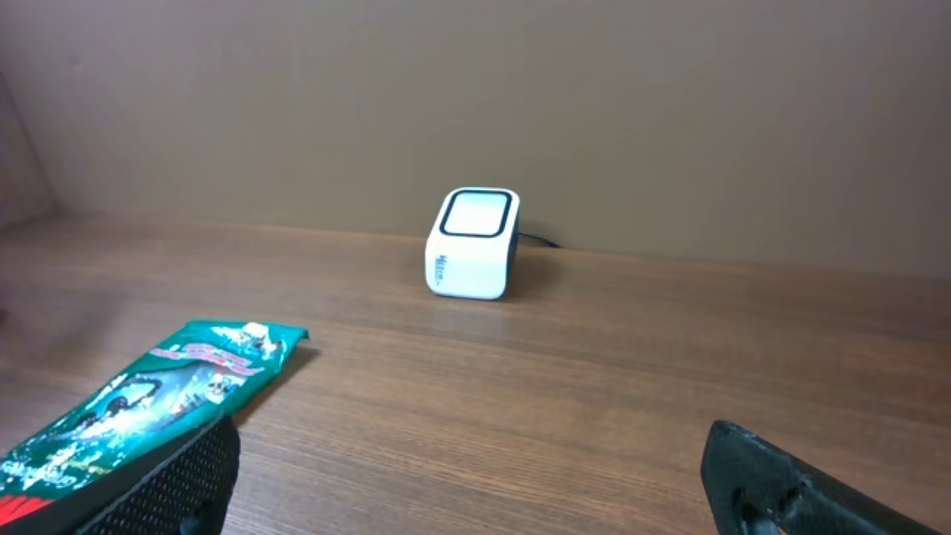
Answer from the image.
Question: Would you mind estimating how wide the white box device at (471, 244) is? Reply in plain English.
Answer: Just about 3.8 inches.

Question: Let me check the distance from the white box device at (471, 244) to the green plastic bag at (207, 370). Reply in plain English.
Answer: Approximately 10.7 inches.

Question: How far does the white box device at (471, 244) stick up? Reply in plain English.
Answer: It's 3.4 inches tall.

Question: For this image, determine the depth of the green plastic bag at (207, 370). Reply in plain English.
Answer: The camera is 15.7 inches from the green plastic bag at (207, 370).

